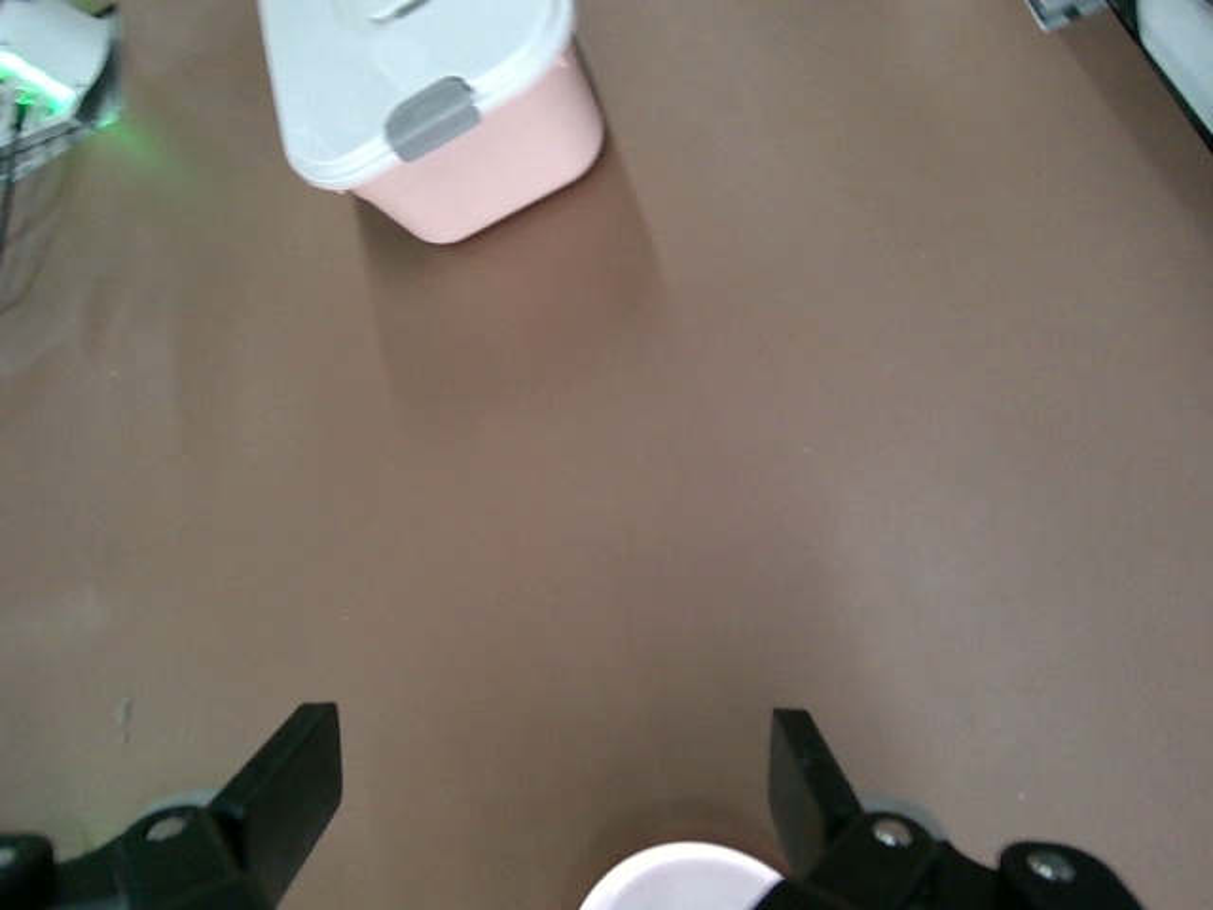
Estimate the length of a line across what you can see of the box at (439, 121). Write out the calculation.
Real size ≈ 25.2 cm
Edges: (279, 121), (601, 121)
Apparent size = 601 − 279 = 322 px
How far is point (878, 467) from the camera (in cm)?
48.7
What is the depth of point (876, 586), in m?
0.469
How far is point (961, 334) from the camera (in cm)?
49.0
